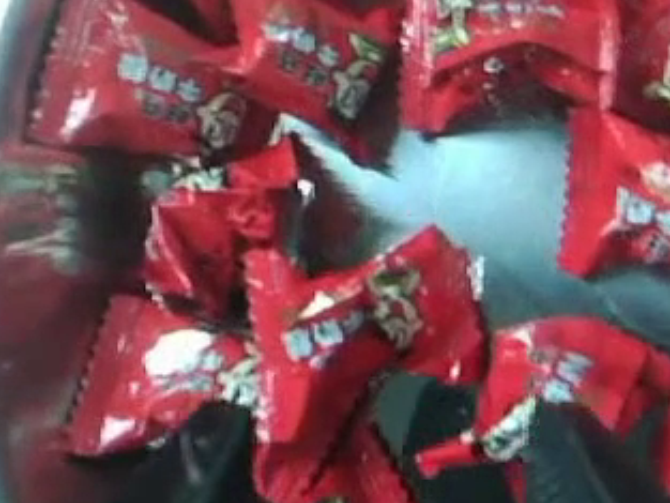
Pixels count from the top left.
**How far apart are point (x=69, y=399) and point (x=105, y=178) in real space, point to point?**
I get 1.6 inches.

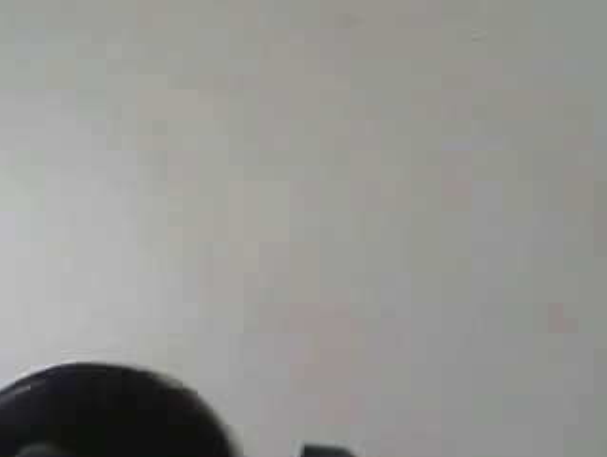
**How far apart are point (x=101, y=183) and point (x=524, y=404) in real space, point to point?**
I get 5.9 inches.

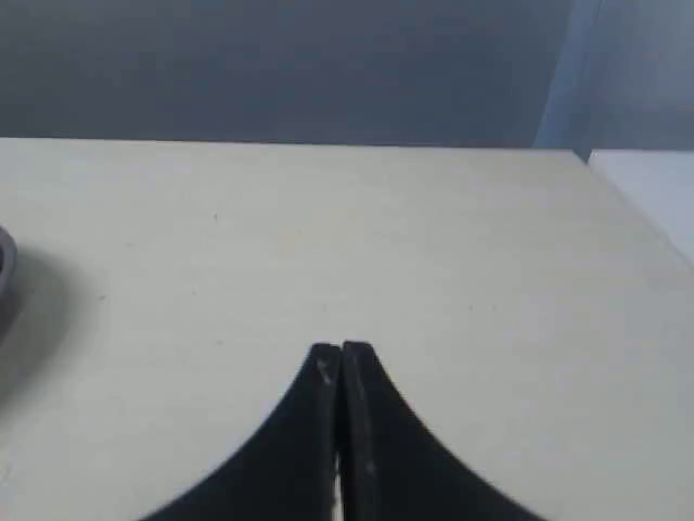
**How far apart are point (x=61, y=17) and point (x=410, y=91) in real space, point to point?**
I get 19.0 inches.

